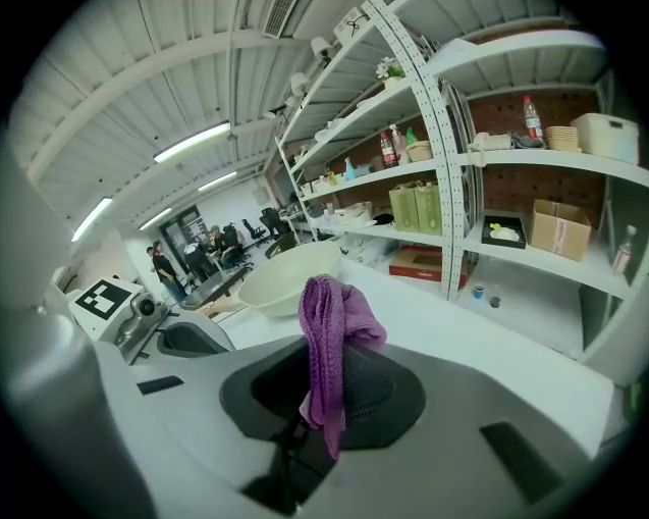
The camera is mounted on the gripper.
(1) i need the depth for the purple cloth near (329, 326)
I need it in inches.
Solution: The depth is 3.7 inches.
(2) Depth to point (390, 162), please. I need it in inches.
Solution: 32.5 inches from the camera.
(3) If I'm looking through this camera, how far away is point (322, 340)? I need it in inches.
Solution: Point (322, 340) sits about 3.5 inches away.
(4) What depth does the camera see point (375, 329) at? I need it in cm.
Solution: Maybe 10.3 centimeters.
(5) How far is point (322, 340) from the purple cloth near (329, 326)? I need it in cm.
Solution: That's roughly 0.9 centimeters.
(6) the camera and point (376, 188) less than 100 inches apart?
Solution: yes
